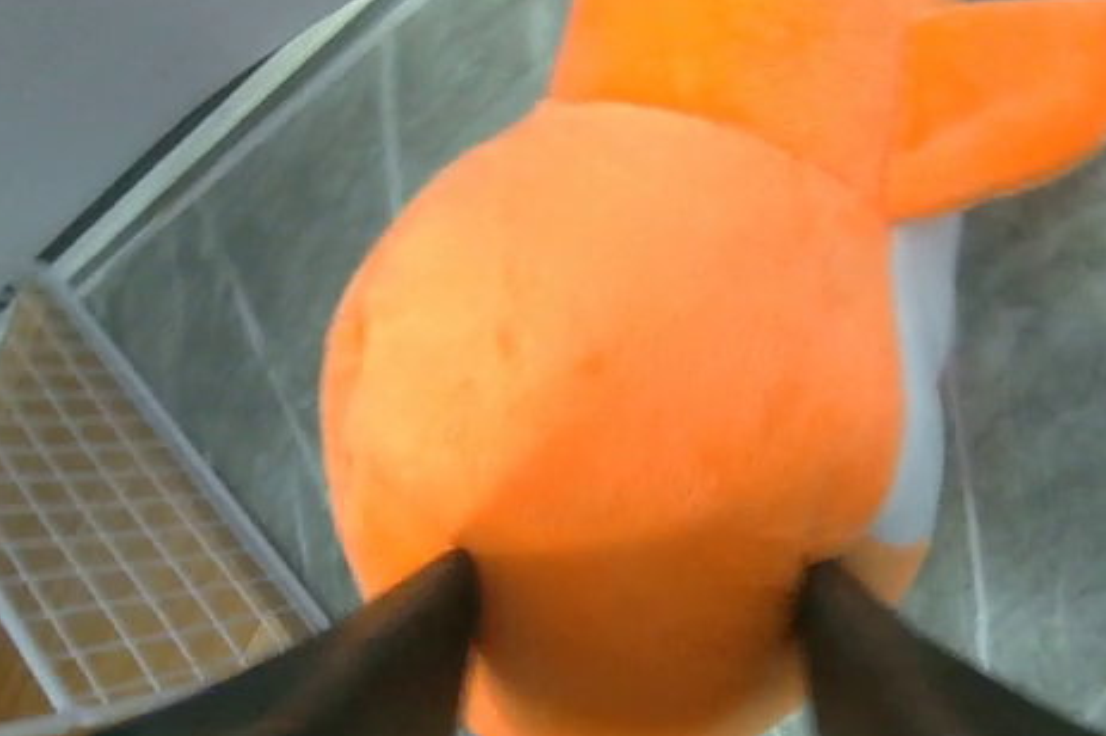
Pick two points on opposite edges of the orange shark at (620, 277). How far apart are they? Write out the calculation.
True size: about 8.9 cm
Opposite edges: (426, 187), (940, 425)
Size in the image = sqrt((940 - 426)^2 + (425 - 187)^2) = 566 px
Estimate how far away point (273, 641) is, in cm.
27.2
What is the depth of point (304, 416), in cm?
28.7
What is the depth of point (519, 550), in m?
0.130
